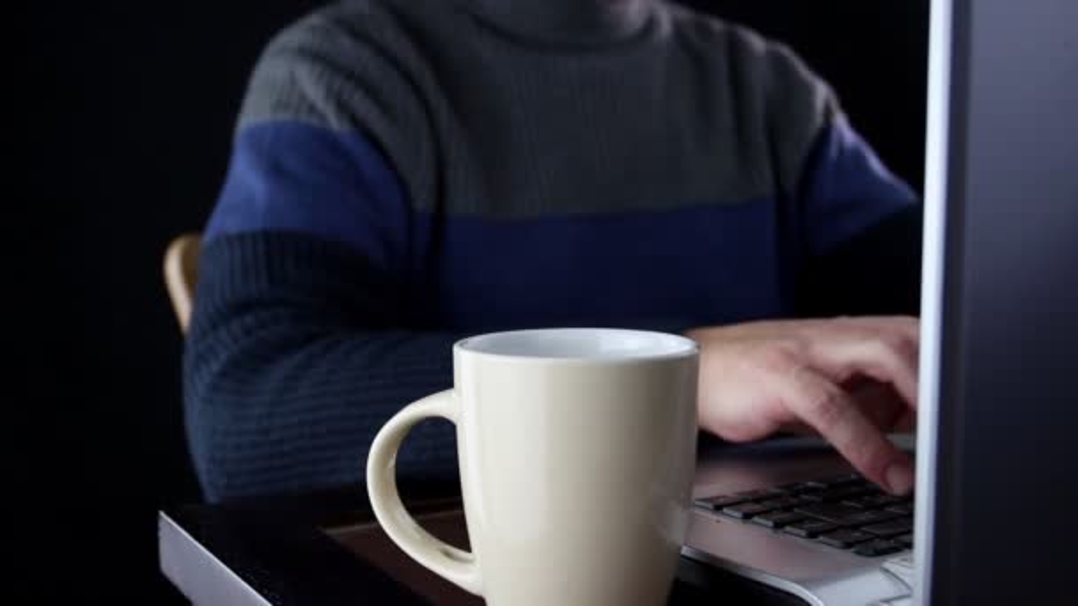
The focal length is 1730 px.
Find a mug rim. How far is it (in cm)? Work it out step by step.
Position in the image: (644, 355)
Edges: (453, 346), (699, 346)
Size in the image = 699 - 453 = 246 px
Real size ≈ 9.3 cm
Distance from the camera = focal length * real size / size in the image = 1730 * 9.3 / 246 = 65.4 cm
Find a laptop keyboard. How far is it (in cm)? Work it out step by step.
Position in the image: (827, 512)
Edges: (695, 500), (912, 523)
Size in the image = sqrt((912 - 695)^2 + (523 - 500)^2) = 218 px
Real size ≈ 9.2 cm
Distance from the camera = focal length * real size / size in the image = 1730 * 9.2 / 218 = 73.0 cm
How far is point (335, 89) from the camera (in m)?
1.196
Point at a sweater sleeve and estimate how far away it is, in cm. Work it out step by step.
Position in the image: (316, 279)
Edges: (298, 488), (334, 20)
Size in the image = sqrt((334 - 298)^2 + (488 - 20)^2) = 469 px
Real size ≈ 29.4 cm
Distance from the camera = focal length * real size / size in the image = 1730 * 29.4 / 469 = 108.4 cm
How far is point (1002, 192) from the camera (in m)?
0.562
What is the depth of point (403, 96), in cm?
123.7
